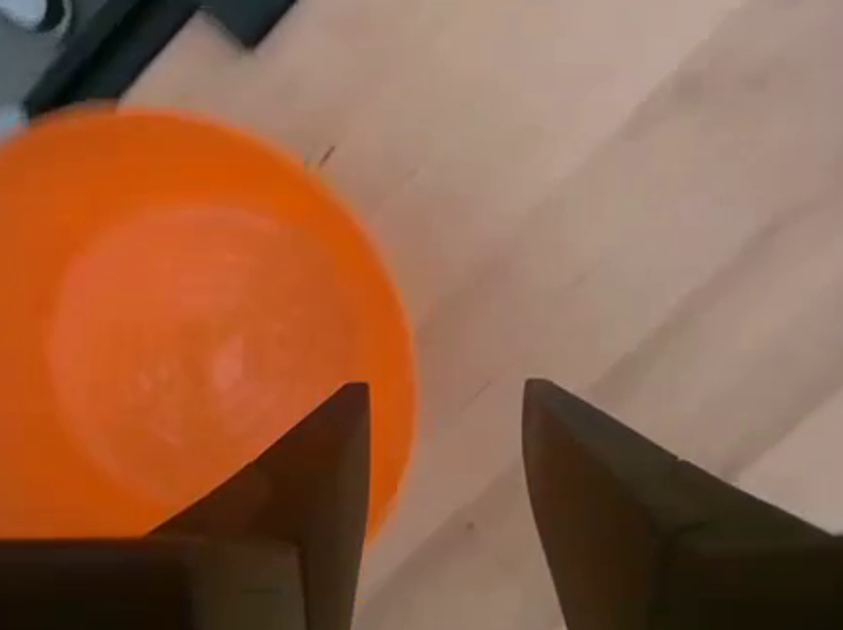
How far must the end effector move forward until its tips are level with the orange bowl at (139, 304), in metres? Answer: Approximately 0.068 metres.
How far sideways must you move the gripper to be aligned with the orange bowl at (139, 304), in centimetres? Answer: Probably 8.1 centimetres to the left.
